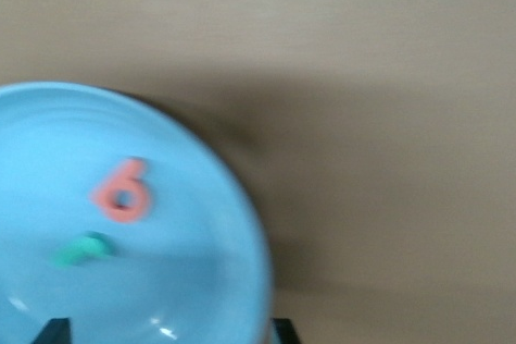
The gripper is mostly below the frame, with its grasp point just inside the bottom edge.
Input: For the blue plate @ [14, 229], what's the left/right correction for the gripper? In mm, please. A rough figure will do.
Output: My estimate is 90 millimetres left.
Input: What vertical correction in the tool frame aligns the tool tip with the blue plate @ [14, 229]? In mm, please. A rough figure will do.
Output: Around 26 millimetres up, I think.
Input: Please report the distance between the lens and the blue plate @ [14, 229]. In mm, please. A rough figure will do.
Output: The depth is 230 millimetres.
